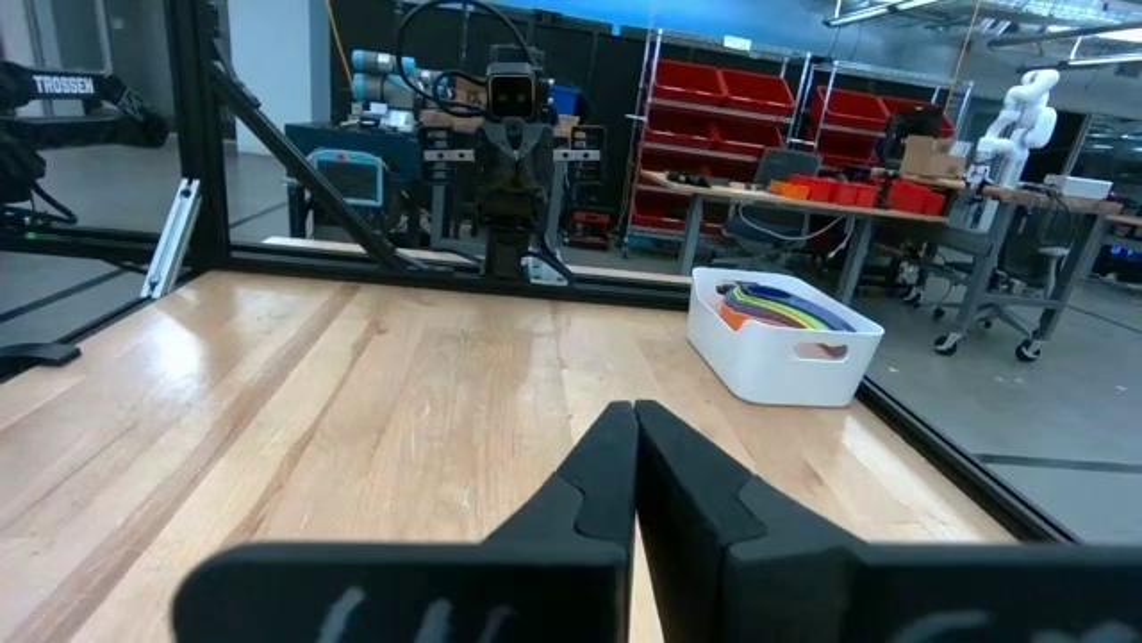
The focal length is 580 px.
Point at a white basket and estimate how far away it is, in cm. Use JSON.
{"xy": [752, 356], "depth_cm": 51.9}
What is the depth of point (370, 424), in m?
0.419
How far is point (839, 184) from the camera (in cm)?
321.2
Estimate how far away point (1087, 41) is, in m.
4.320
